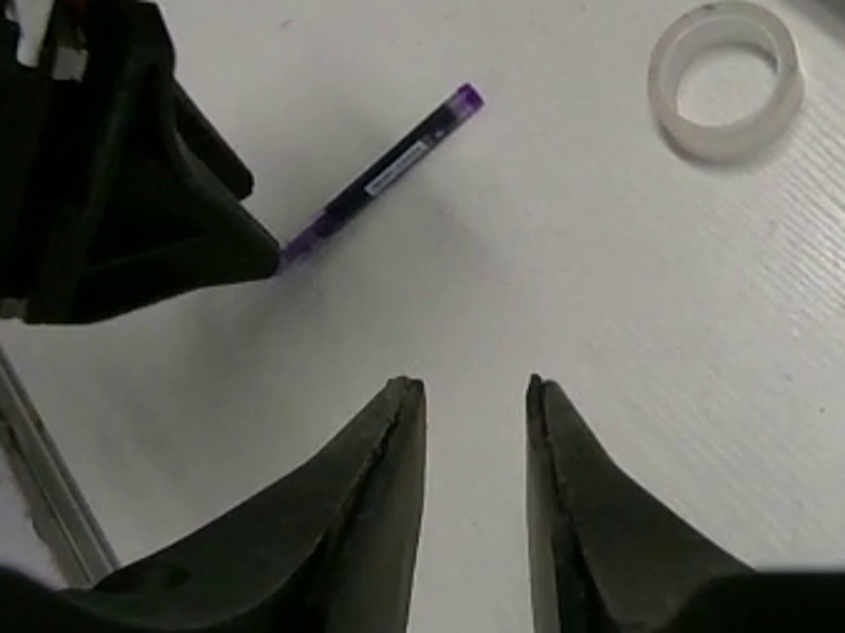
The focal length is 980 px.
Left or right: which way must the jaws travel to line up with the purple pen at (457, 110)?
Left.
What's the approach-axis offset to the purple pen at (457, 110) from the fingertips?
~0.216 m.
